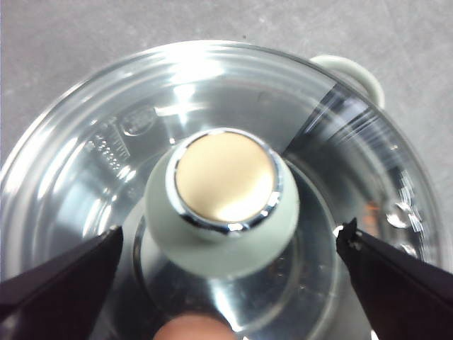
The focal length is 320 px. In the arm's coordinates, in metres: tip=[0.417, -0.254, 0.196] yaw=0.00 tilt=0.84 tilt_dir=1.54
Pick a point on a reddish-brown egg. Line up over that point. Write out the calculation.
Reddish-brown egg: pixel (192, 329)
Going straight down, the gripper lands at: (231, 235)
Gap right in the image: about -0.021 m
Gap up in the image: about -0.033 m
Image right, in the arm's axes = (cos(yaw), sin(yaw)) = (cos(0.00), sin(0.00)) = (1.000, 0.000)
Image up, in the arm's axes = (-sin(yaw), cos(yaw)) = (0.000, 1.000)
Move = gap right * image right + gap up * image up = -0.021 * (1.000, 0.000) + (-0.033) * (0.000, 1.000) = (-0.021, -0.033) m
Target = tip + move = (0.417, -0.254) + (-0.021, -0.033) = (0.396, -0.287) m
Length of the move = sqrt((-0.021)^2 + (-0.033)^2) = 0.039 m
Lined up before moving (within 0.02 m)? 0.039 >= 0.02, so no
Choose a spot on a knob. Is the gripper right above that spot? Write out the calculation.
Knob: pixel (225, 178)
Going straight down, the gripper lands at: (231, 235)
Gap right in the image: about -0.002 m
Gap up in the image: about 0.020 m
Image right, in the arm's axes = (cos(yaw), sin(yaw)) = (cos(0.00), sin(0.00)) = (1.000, 0.000)
Image up, in the arm's axes = (-sin(yaw), cos(yaw)) = (0.000, 1.000)
Move = gap right * image right + gap up * image up = -0.002 * (1.000, 0.000) + 0.020 * (0.000, 1.000) = (-0.002, 0.020) m
Target = tip + move = (0.417, -0.254) + (-0.002, 0.020) = (0.415, -0.234) m
Length of the move = sqrt((-0.002)^2 + 0.020^2) = 0.02010 m
Lined up (within 0.02 m)? 0.02010 >= 0.02, so no
